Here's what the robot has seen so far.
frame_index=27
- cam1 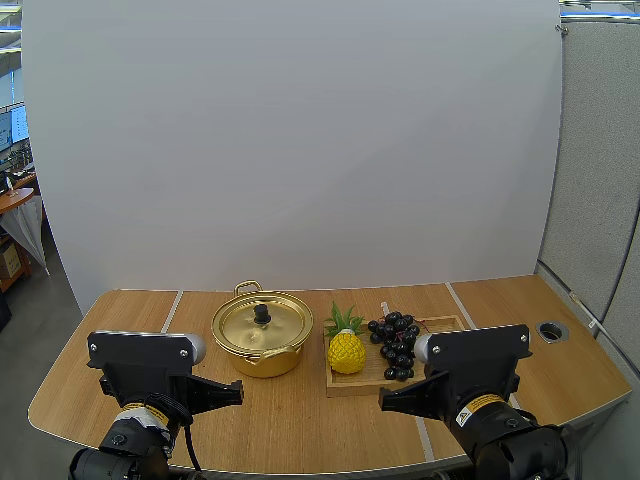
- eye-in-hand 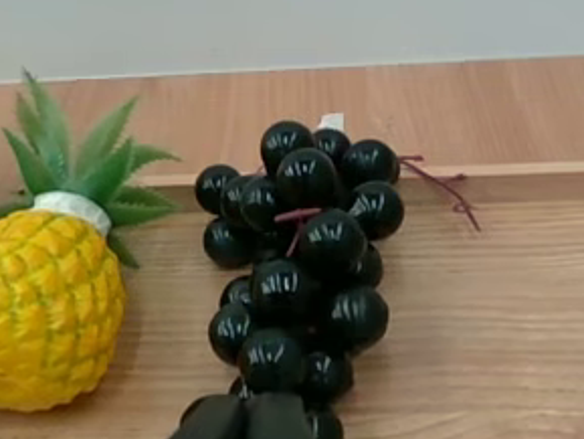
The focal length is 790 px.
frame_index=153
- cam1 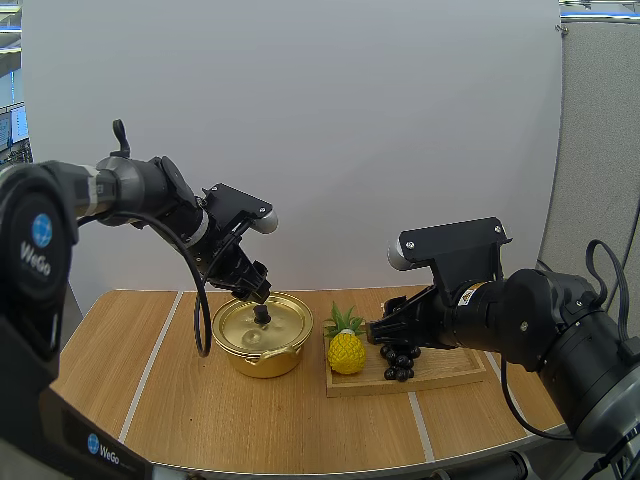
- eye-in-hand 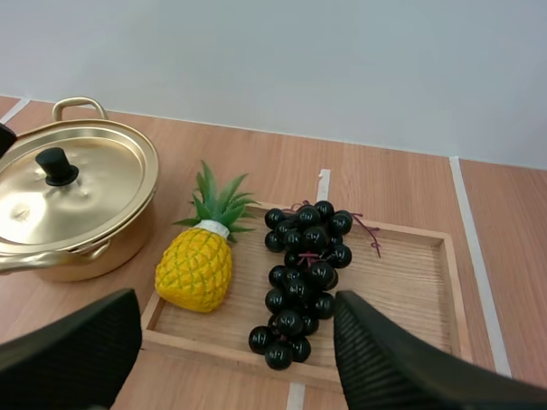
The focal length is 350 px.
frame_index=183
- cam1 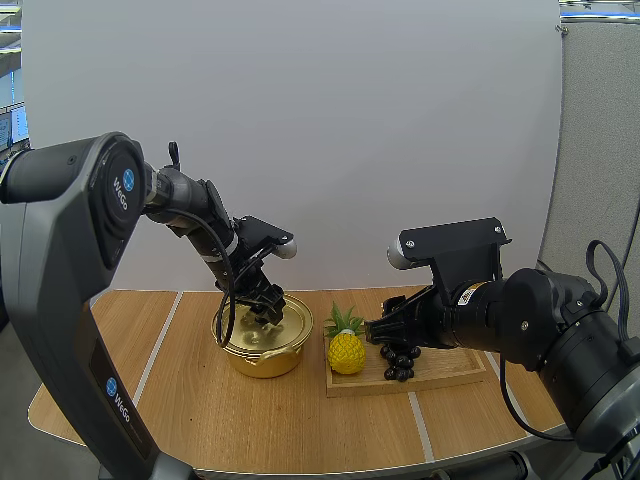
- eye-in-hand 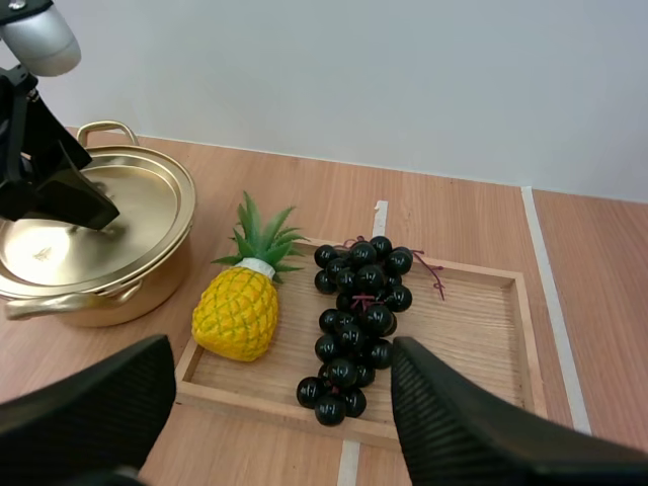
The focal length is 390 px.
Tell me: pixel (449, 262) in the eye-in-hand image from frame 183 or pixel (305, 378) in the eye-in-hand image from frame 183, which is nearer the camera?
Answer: Pixel (449, 262) in the eye-in-hand image from frame 183 and pixel (305, 378) in the eye-in-hand image from frame 183 differ in depth, and the closer of them is pixel (305, 378) in the eye-in-hand image from frame 183.
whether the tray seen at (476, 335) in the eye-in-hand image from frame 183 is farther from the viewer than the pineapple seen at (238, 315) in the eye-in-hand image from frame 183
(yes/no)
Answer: yes
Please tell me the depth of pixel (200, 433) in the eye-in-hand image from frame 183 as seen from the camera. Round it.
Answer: Pixel (200, 433) in the eye-in-hand image from frame 183 has a depth from the camera of 28 cm.
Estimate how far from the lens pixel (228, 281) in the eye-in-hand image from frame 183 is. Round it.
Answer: The range from the camera to pixel (228, 281) in the eye-in-hand image from frame 183 is 28 cm.
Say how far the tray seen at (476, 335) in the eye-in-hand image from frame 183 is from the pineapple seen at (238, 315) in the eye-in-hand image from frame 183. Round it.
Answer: A string stretched from the tray seen at (476, 335) in the eye-in-hand image from frame 183 to the pineapple seen at (238, 315) in the eye-in-hand image from frame 183 would measure 19 cm.
